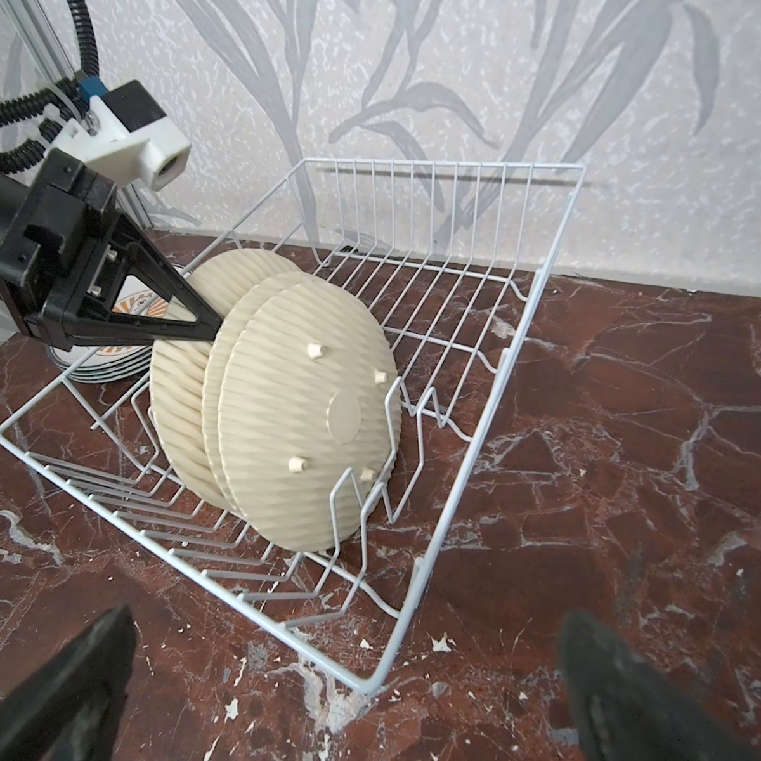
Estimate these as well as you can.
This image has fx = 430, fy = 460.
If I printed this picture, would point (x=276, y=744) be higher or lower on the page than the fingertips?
lower
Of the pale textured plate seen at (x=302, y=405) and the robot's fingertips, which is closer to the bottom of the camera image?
the robot's fingertips
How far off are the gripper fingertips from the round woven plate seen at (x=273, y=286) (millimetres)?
233 millimetres
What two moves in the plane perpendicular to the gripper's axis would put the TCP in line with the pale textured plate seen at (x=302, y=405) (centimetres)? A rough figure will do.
left by 3 centimetres, down by 5 centimetres
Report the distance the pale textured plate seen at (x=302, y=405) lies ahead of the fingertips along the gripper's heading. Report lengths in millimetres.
179 millimetres
